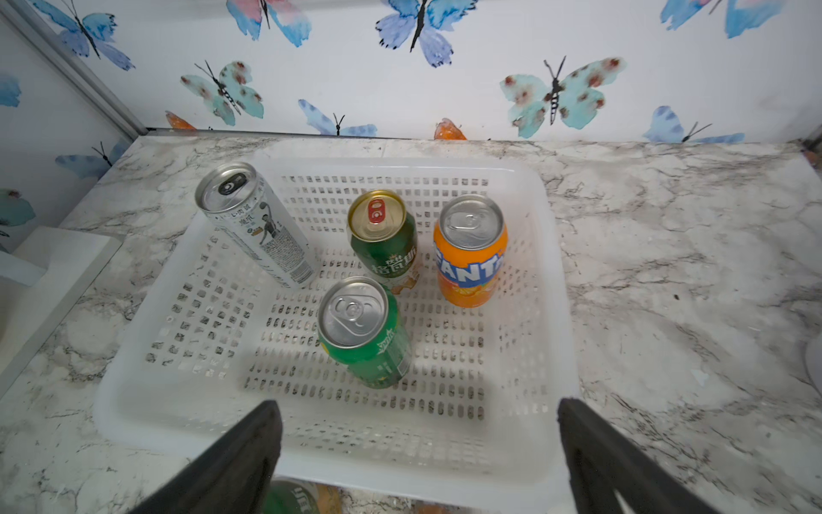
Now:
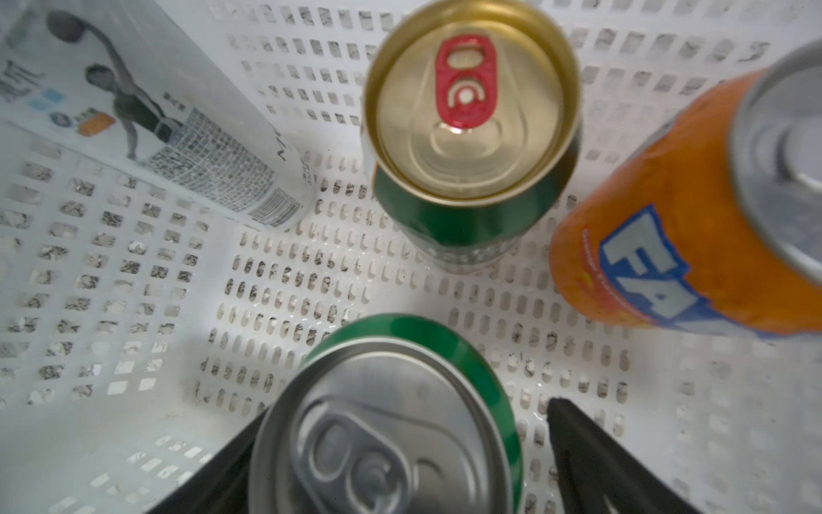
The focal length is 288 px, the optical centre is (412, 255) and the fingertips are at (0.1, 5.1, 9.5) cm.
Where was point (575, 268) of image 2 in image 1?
[441, 278]
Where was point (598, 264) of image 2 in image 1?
[439, 269]
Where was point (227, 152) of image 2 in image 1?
[290, 242]
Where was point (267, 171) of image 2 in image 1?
[302, 252]
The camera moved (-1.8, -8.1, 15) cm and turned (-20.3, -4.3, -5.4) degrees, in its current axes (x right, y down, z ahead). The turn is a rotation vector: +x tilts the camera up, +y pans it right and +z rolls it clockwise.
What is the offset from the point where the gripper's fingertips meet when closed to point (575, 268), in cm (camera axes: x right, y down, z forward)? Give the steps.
Same point in image 1: (441, 278)
Lens distortion: small
With the camera's turn undone = (441, 278) rotated by (20.3, 4.3, 5.4) degrees = (467, 178)
Parallax in x = 467 - 575 = -108 px
Pixels from centre = 467 - 412 = 55 px
Depth = (focal length * move right - pixels from centre * move ahead) / parallax = (288 * (-1.8) - 55 * 15) / (-108) = (-518.4 - 825) / (-108) = -1343.4 / (-108) = 12.4 cm
Right of the camera = (x - centre x) * depth / focal length = (575 - 412) * 12.4 / 288 = 7.0 cm
Down from the camera = (y - centre y) * depth / focal length = (268 - 255) * 12.4 / 288 = 0.6 cm
From the fingertips = (right, down, depth) - fingertips = (7.0, 0.6, 12.4) - (0.1, 5.1, 9.5) = (6.9, -4.5, 2.9) cm
Between the fingers? no
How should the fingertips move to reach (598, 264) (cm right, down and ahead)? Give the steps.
Same point in image 1: (439, 269)
Lens distortion: small
With the camera's turn undone = (439, 269) rotated by (20.3, 4.3, 5.4) degrees = (466, 168)
Parallax in x = 466 - 598 = -132 px
Pixels from centre = 466 - 412 = 54 px
Depth = (focal length * move right - pixels from centre * move ahead) / parallax = (288 * (-1.8) - 54 * 15) / (-132) = (-518.4 - 810) / (-132) = -1328.4 / (-132) = 10.1 cm
Right of the camera = (x - centre x) * depth / focal length = (598 - 412) * 10.1 / 288 = 6.5 cm
Down from the camera = (y - centre y) * depth / focal length = (264 - 255) * 10.1 / 288 = 0.3 cm
From the fingertips = (right, down, depth) - fingertips = (6.5, 0.3, 10.1) - (0.1, 5.1, 9.5) = (6.4, -4.8, 0.6) cm
Between the fingers? no
